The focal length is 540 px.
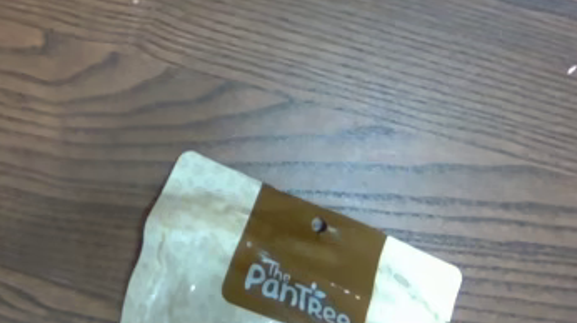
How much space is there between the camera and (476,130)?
0.979ft

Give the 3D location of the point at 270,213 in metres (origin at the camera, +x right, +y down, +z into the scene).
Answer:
(-0.009, 0.026, 0.272)

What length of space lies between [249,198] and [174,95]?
2.63 inches

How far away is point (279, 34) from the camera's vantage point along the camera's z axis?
0.952 ft

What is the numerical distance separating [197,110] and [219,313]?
10.4cm

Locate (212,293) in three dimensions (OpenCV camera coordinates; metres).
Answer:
(-0.035, 0.061, 0.245)

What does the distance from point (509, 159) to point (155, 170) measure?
187 millimetres

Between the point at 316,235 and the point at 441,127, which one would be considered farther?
the point at 441,127

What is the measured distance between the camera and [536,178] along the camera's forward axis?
11.81 inches

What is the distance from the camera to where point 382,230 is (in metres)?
0.287

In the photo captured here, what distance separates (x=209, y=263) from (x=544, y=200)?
181 mm

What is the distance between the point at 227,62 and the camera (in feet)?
0.935

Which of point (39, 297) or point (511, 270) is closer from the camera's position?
point (39, 297)

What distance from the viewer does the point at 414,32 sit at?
0.983 feet

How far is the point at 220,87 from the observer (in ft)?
0.929

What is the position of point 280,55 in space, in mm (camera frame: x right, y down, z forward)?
(-5, -56, 289)

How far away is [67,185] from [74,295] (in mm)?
56

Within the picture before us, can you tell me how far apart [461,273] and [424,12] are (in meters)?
0.141

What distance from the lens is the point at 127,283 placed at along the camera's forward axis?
26.8cm

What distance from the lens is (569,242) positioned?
299 millimetres

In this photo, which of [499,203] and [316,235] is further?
[499,203]
